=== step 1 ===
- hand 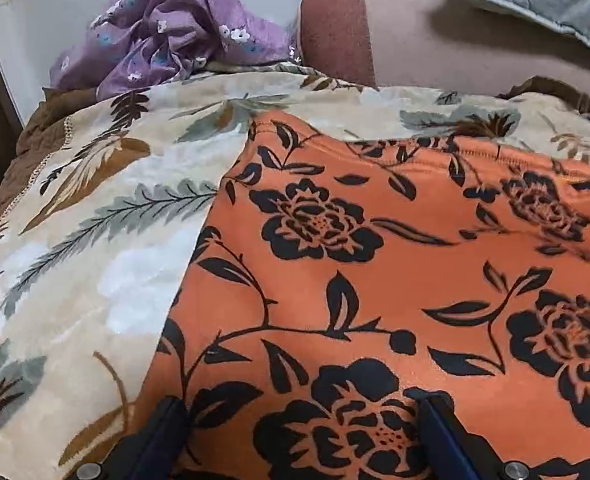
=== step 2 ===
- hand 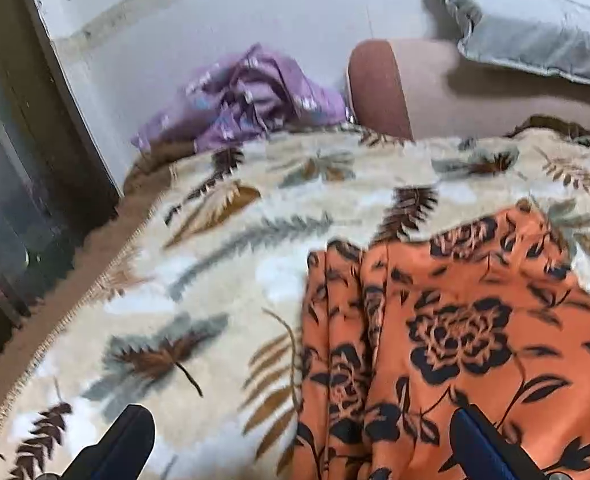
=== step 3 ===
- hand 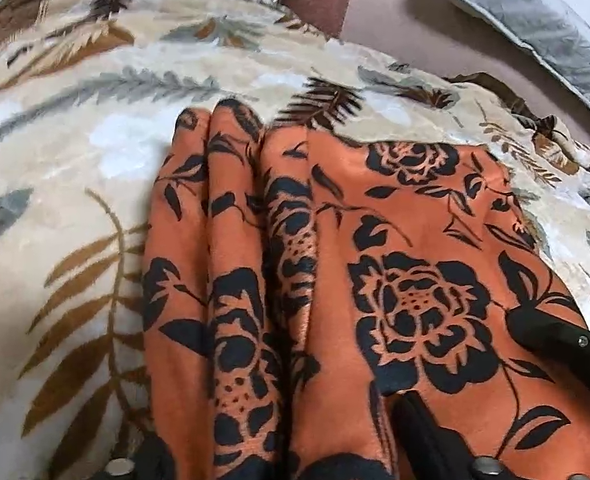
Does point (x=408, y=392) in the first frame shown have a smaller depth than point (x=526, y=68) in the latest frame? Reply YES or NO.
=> YES
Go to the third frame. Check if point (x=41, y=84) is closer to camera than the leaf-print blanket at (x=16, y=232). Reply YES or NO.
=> NO
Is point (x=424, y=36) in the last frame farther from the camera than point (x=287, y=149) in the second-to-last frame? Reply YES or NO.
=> NO
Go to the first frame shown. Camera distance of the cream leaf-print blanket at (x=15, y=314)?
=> 201 millimeters
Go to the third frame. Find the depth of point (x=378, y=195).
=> 185 millimeters
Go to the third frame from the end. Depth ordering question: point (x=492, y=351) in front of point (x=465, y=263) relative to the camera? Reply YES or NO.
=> YES
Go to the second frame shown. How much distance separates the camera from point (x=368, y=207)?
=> 450 millimeters
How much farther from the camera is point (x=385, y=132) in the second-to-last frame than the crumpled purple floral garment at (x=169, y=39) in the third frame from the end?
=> 227 millimeters
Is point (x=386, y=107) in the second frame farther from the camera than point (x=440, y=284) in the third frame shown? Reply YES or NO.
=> YES
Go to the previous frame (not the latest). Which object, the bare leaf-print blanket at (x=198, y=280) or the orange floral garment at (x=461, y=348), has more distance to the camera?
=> The bare leaf-print blanket
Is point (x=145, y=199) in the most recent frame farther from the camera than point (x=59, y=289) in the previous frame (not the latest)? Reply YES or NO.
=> NO
